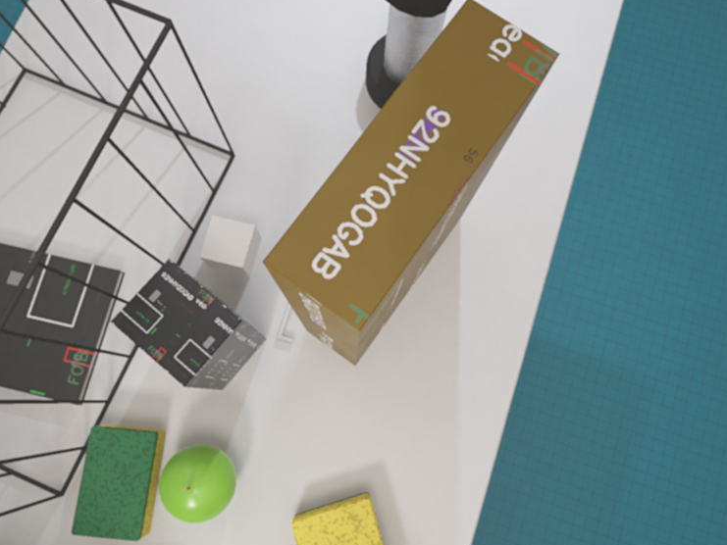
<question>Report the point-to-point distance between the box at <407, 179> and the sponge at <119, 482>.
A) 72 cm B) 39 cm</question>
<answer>B</answer>
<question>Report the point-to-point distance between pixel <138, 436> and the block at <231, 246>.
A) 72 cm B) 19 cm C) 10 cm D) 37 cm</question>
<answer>B</answer>
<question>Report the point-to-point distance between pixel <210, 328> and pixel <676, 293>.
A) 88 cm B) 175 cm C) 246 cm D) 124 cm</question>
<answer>D</answer>
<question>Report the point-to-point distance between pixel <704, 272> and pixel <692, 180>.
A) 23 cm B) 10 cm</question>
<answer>A</answer>
